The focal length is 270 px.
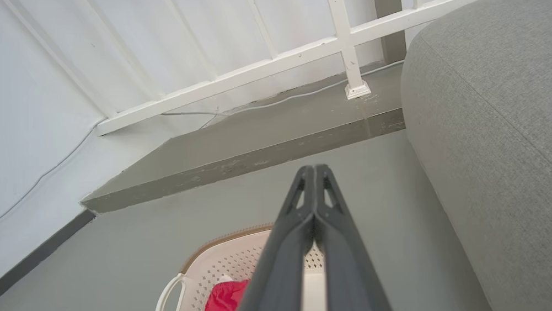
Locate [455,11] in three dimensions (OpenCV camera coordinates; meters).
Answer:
(0.281, -0.225, 0.387)

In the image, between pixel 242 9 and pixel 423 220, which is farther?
pixel 242 9

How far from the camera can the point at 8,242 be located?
35.56 inches

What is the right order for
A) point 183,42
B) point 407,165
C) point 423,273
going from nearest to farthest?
1. point 423,273
2. point 407,165
3. point 183,42

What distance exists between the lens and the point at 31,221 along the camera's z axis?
3.021 feet

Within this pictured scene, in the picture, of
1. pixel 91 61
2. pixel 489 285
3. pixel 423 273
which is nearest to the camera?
pixel 489 285

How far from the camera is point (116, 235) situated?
2.909 ft

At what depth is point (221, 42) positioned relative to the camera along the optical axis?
0.979m

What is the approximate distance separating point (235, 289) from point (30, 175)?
0.817 meters

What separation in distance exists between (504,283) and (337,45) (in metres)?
0.643

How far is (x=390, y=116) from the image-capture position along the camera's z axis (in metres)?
0.694

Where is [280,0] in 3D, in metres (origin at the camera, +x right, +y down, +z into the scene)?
(0.017, -0.511, 0.881)

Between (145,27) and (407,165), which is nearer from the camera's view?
(407,165)

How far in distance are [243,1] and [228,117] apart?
0.399 m

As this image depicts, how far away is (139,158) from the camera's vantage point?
41.48 inches

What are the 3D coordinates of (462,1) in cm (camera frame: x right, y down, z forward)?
(46.9, -38.9, 61.9)

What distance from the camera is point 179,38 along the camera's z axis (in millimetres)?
974

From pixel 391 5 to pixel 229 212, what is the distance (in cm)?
80.4

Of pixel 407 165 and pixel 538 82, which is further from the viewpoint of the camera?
pixel 407 165

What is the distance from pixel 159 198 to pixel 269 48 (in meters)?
0.604

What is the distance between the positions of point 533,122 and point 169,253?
77.8cm

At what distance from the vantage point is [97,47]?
87.3 centimetres

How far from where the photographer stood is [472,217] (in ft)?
0.918
